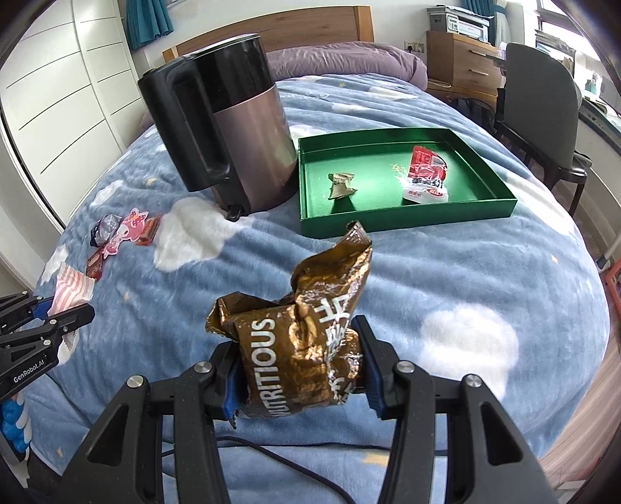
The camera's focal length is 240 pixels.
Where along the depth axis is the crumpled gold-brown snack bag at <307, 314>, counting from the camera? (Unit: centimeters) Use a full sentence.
The camera sees the crumpled gold-brown snack bag at <307, 314> at a depth of 7.6 cm.
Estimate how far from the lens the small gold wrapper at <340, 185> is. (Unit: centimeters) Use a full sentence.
The depth of the small gold wrapper at <340, 185> is 29.4 cm.
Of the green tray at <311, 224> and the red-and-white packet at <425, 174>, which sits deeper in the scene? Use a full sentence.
Of the green tray at <311, 224> and the red-and-white packet at <425, 174>, the more distant from the viewpoint is the red-and-white packet.
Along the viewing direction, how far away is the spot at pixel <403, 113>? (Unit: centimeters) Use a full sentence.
Measured from the camera, the spot at pixel <403, 113> is 47.0 cm away.
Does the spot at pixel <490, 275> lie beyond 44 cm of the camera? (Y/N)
N
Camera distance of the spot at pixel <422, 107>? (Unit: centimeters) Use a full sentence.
The spot at pixel <422, 107> appears at a camera distance of 50.2 cm.
